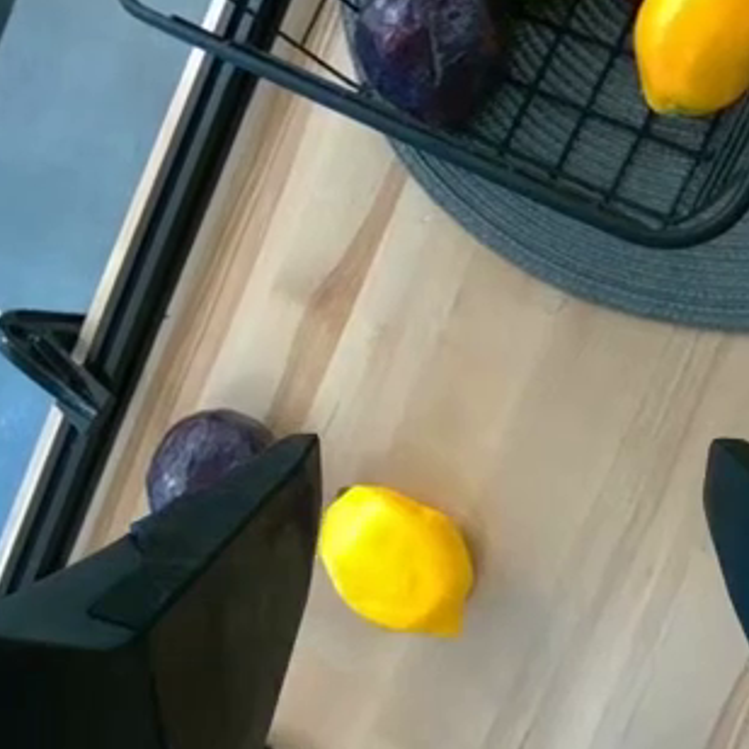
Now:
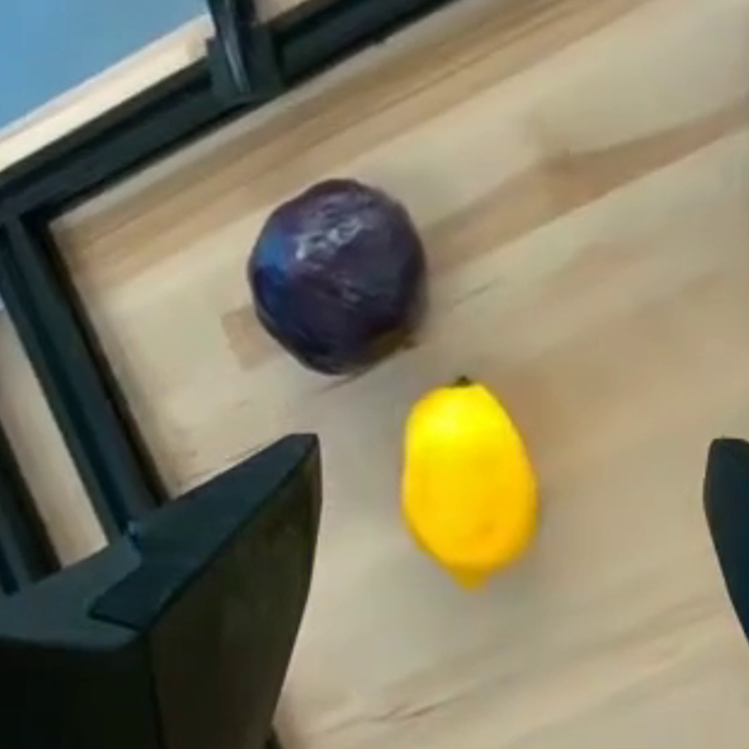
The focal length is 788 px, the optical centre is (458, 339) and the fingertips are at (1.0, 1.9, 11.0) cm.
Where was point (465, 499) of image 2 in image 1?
[386, 570]
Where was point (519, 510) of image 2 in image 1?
[431, 550]
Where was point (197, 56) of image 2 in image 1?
[64, 416]
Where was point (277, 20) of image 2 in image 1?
[89, 356]
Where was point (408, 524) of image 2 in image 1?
[358, 616]
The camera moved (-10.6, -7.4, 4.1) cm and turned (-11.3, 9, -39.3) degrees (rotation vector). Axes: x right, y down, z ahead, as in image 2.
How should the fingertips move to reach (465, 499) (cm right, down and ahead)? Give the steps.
Same point in image 1: (386, 570)
Lens distortion: small
Without the rotation = (386, 570) rotated by (11.3, -9, 39.3) degrees = (190, 287)
Shift in x = 190 − 465 = -275 px
Pixels from centre = 190 − 458 = -268 px
Depth = (focal length × move right − pixels from centre × move ahead) ÷ shift = (788 × (-10.6) − (-268) × 4.1) ÷ (-275) = (-8352.8 − (-1098.8)) ÷ (-275) = -7254 ÷ (-275) = 26.4 cm
Right of the camera = (x − centre x) × depth ÷ focal length = (465 − 458) × 26.4 ÷ 788 = 0.2 cm
Down from the camera = (y − centre y) × depth ÷ focal length = (499 − 339) × 26.4 ÷ 788 = 5.4 cm
Offset = (right, down, depth) − fingertips = (0.2, 5.4, 26.4) − (1.0, 1.9, 11.0) = (-0.8, 3.5, 15.4) cm
Between the fingers? no
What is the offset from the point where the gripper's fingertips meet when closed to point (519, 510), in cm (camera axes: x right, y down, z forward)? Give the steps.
Same point in image 1: (431, 550)
Lens distortion: small
Without the rotation = (431, 550) rotated by (11.3, -9, 39.3) degrees = (239, 299)
Shift in x = 239 − 519 = -280 px
Pixels from centre = 239 − 458 = -219 px
Depth = (focal length × move right − pixels from centre × move ahead) ÷ shift = (788 × (-10.6) − (-219) × 4.1) ÷ (-280) = (-8352.8 − (-897.9)) ÷ (-280) = -7454.9 ÷ (-280) = 26.6 cm
Right of the camera = (x − centre x) × depth ÷ focal length = (519 − 458) × 26.6 ÷ 788 = 2.1 cm
Down from the camera = (y − centre y) × depth ÷ focal length = (510 − 339) × 26.6 ÷ 788 = 5.8 cm
Offset = (right, down, depth) − fingertips = (2.1, 5.8, 26.6) − (1.0, 1.9, 11.0) = (1.1, 3.9, 15.6) cm
Between the fingers? no
